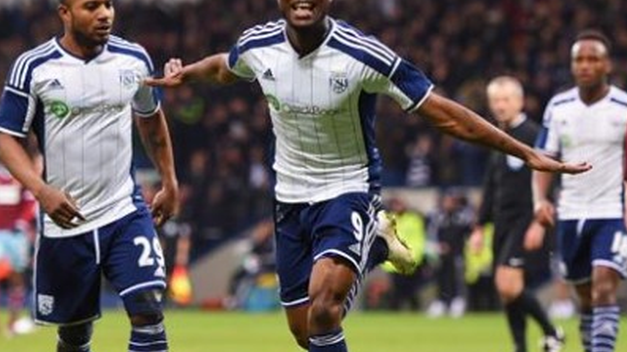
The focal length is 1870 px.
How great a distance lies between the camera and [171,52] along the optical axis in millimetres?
41674

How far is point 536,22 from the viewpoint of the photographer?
3681 centimetres

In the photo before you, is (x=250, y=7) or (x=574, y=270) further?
(x=250, y=7)

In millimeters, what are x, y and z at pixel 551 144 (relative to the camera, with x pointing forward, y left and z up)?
(14444, -1850, 245)

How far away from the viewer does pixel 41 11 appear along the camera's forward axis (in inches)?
1749

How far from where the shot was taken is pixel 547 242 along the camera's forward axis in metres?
21.7

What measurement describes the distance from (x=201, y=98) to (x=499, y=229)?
22.5 meters

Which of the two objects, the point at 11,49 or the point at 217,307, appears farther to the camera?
the point at 11,49

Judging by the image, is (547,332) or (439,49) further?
(439,49)

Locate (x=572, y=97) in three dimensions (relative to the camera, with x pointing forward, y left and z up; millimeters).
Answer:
(14370, -1999, 610)

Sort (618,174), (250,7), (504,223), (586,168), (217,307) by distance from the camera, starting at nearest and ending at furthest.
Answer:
(586,168), (618,174), (504,223), (217,307), (250,7)

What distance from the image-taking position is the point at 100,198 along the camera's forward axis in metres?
10.1

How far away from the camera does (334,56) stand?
9.07m

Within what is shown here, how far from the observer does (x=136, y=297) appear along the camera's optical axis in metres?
9.88

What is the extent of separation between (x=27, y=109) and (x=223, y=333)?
15.0 metres

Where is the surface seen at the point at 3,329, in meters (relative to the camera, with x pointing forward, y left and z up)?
(26.01, 4.30, -2.13)

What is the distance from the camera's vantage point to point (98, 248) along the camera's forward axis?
396 inches

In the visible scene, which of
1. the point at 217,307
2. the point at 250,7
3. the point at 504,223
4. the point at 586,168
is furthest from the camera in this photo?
the point at 250,7

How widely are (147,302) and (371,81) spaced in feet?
6.01

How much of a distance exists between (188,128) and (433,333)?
15284 millimetres

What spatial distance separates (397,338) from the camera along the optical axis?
76.3ft

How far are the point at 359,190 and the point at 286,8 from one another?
987 mm

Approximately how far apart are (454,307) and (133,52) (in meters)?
22.0
